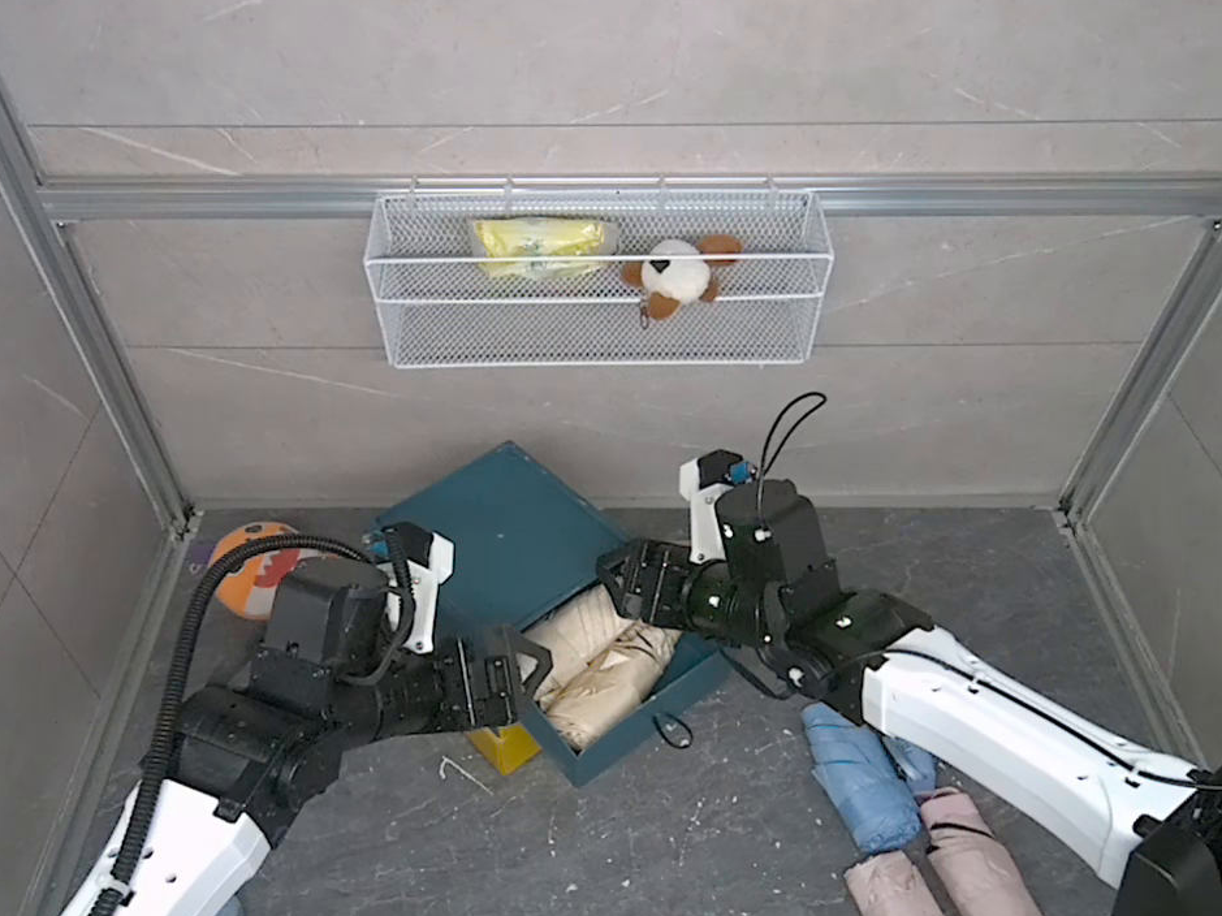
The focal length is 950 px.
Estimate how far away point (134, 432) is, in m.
1.142
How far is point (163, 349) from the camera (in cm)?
109.0
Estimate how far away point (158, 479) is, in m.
1.200
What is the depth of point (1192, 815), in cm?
48.7
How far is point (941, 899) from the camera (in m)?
0.886
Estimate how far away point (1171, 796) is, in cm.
47.9
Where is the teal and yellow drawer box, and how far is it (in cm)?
(522, 539), 89.4 cm
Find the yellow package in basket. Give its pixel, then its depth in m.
(506, 245), 0.854 m
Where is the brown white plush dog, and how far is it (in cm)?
(677, 272), 87.0 cm
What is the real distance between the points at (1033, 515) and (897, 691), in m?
0.800
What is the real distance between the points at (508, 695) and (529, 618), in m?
0.208
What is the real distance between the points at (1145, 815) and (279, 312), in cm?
93.8
